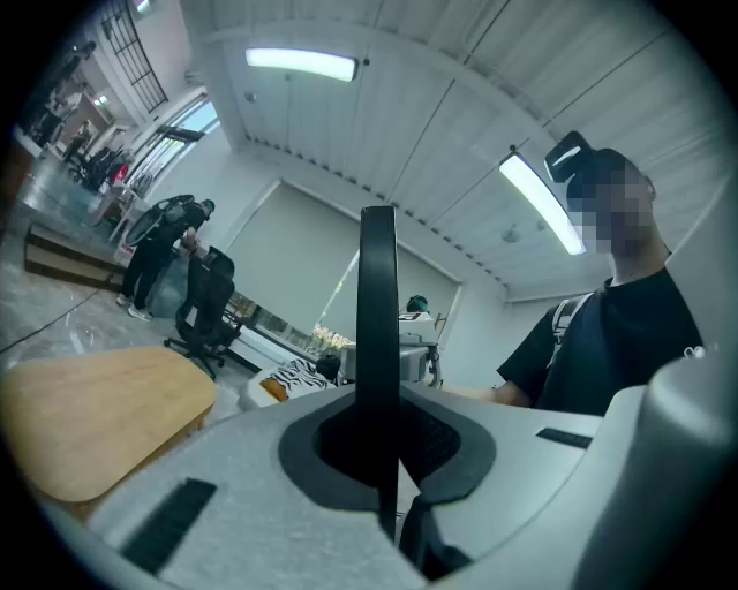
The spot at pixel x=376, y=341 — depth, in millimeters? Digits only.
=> 78
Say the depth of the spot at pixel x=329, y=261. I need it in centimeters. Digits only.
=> 238.9
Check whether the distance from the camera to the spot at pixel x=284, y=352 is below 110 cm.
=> no
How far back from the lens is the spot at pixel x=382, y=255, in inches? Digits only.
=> 3.2
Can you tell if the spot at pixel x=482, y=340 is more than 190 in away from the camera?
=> no
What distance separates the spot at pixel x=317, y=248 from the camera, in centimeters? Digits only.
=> 236.6
